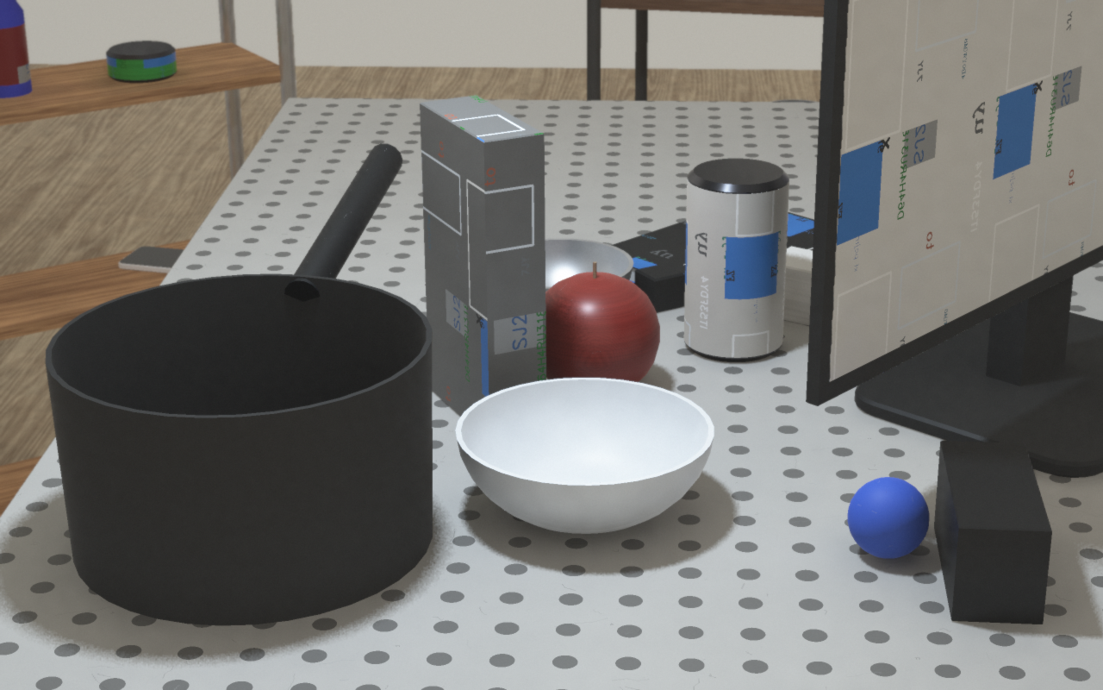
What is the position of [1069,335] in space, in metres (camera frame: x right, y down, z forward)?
(0.344, -0.007, 1.312)

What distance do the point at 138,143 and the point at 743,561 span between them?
4.24 m

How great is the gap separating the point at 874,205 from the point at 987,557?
19.4cm

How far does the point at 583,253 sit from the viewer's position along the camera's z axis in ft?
4.63

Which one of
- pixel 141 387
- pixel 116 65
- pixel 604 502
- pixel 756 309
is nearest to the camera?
pixel 604 502

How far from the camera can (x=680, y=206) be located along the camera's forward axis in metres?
1.60

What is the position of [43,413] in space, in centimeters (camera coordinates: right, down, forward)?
(-90.0, 12.1, 349.8)

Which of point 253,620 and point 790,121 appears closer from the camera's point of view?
point 253,620

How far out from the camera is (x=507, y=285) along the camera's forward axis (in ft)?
3.77

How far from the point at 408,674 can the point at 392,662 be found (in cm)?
1.3

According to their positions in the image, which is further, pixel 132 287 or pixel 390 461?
pixel 132 287

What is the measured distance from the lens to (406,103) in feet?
6.24

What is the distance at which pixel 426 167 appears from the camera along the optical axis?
47.14 inches

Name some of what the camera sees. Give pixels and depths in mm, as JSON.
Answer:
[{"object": "cube", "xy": [662, 286], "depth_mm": 1375}, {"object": "box", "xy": [992, 533], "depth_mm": 965}]

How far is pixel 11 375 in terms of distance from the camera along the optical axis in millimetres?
3659

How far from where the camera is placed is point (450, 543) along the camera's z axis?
1065 mm

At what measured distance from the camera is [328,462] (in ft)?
3.17

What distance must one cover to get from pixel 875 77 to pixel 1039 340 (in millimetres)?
302
